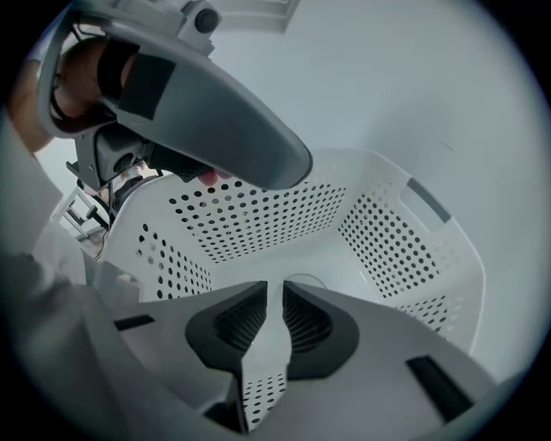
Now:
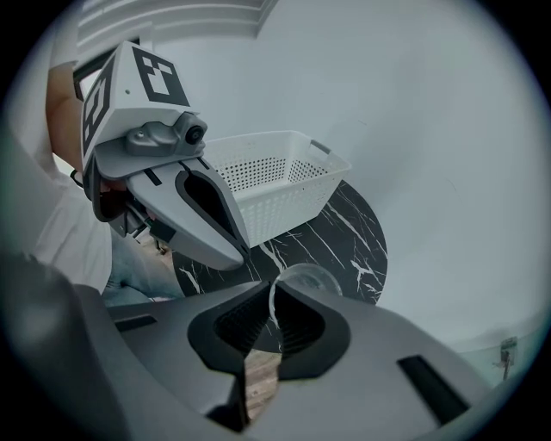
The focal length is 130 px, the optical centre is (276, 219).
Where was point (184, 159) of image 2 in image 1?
moved
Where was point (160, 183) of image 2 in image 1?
moved
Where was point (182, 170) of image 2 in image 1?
moved
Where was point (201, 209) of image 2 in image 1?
moved
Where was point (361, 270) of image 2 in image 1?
out of view
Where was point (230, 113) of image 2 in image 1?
hidden
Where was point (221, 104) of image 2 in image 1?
hidden
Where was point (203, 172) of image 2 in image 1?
moved
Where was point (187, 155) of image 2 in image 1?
moved
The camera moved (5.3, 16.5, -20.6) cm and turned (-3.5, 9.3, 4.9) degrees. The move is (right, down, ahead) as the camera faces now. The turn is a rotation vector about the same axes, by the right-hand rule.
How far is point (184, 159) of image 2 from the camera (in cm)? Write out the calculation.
In image 1: it moved, so can't triangulate
Depth by eye ≈ 9.4 cm
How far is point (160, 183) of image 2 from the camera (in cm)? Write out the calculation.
In image 1: it moved, so can't triangulate
Depth by eye ≈ 6.9 cm
